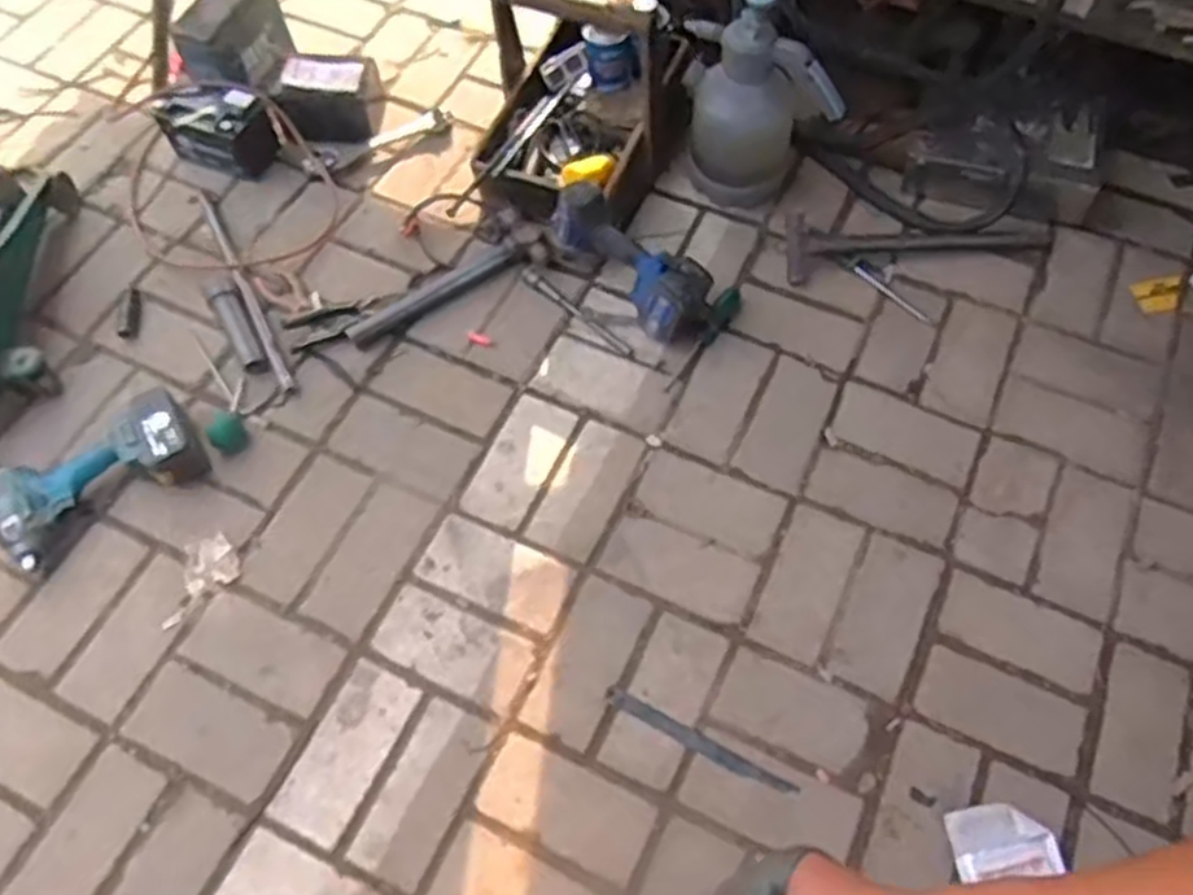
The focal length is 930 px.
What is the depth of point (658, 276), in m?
1.25
